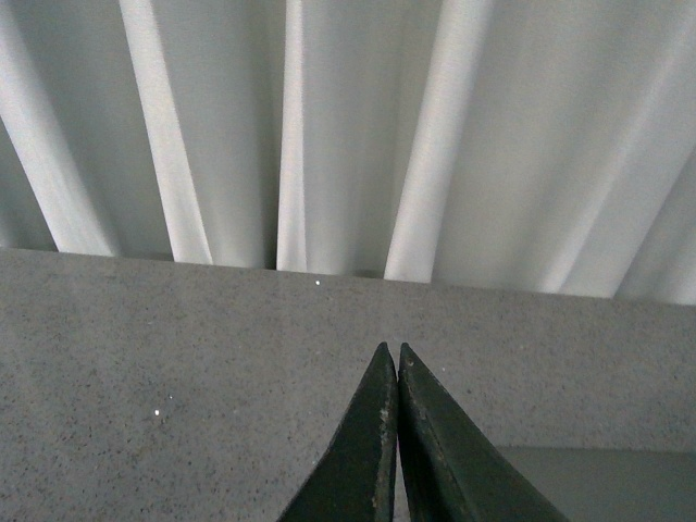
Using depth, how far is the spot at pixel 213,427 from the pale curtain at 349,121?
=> 303 millimeters.
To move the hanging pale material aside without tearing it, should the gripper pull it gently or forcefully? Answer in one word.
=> Gently
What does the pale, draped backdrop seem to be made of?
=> It seems to be made of fabric.
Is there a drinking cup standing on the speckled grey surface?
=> No, there is no cup on the speckled grey surface.
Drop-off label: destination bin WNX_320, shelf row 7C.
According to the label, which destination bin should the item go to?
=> Bin WNX_320
